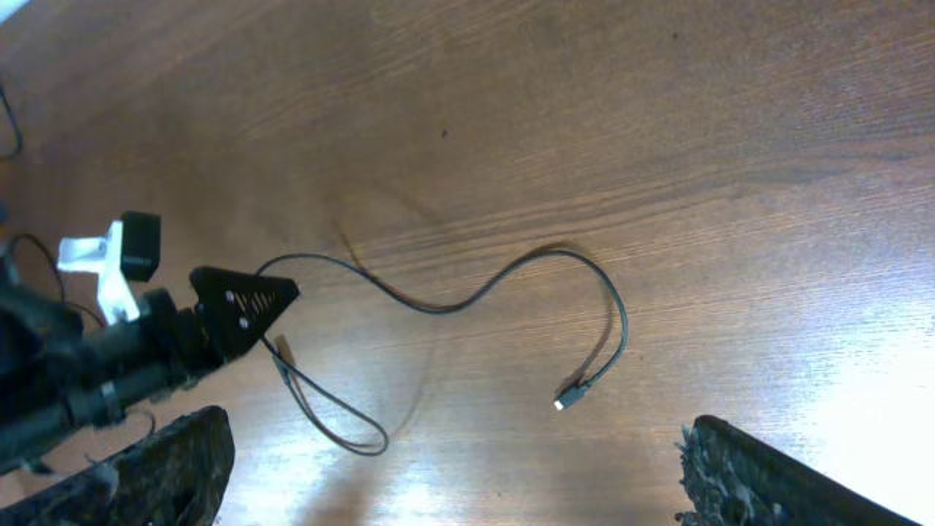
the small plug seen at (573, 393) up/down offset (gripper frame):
20.0 centimeters down
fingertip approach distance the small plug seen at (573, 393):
25.2 centimeters
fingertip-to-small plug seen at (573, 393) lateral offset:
9.3 centimeters right
